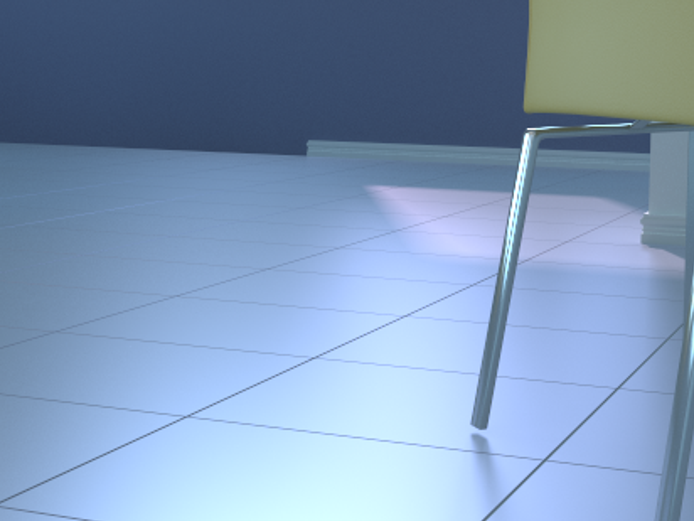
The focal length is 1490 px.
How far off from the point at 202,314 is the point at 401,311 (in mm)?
306

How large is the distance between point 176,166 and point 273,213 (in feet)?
5.25

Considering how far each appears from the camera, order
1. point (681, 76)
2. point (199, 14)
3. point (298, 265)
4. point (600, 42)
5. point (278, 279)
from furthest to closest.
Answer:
point (199, 14) > point (298, 265) > point (278, 279) > point (600, 42) > point (681, 76)

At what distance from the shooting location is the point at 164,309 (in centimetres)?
227

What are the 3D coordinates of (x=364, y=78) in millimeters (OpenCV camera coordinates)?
(69, -707, 5768)

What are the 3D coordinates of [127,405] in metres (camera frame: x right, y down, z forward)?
(-0.24, 0.16, 1.65)

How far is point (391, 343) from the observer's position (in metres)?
2.04

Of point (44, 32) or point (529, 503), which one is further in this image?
point (44, 32)

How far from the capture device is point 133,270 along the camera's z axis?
2.67 meters

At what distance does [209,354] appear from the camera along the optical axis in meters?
1.94

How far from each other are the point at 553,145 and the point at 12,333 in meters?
3.72

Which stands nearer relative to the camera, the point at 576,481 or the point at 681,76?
the point at 681,76

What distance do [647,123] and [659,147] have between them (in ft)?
5.54

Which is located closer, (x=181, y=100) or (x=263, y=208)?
(x=263, y=208)

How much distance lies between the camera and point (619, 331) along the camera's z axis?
2.17 meters

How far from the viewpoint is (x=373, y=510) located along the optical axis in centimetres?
129

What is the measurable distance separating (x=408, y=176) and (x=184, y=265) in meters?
2.29

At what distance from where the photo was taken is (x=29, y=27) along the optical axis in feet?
20.7

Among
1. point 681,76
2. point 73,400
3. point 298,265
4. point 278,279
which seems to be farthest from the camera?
point 298,265

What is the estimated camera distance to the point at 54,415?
1597 mm

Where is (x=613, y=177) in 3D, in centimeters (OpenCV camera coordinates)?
(90, -28, 506)

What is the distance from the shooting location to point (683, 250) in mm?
3121

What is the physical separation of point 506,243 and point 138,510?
1.62 feet
